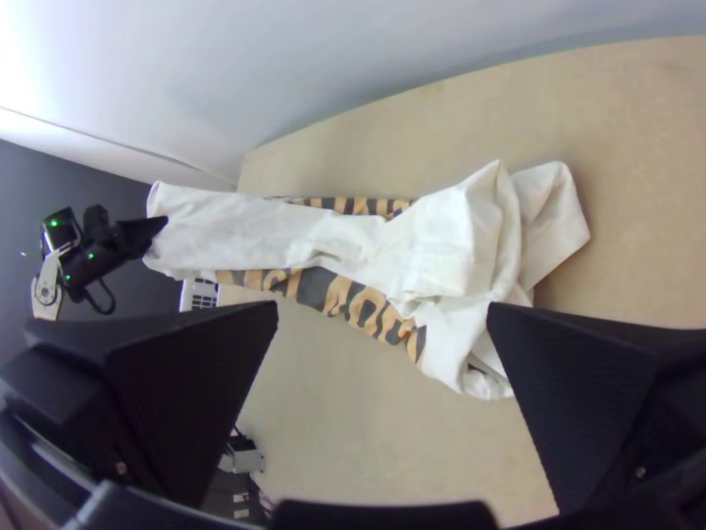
Depth of pixel (147, 283) from the viewer?
A) 70.3 cm
B) 35.9 cm
C) 137.8 cm
C
Depth of pixel (568, 241) from the viewer?
A) 131.7 cm
B) 23.0 cm
C) 73.7 cm
D) 41.2 cm
B
Depth of pixel (126, 185) from the viewer?
A) 276.3 cm
B) 138.9 cm
B
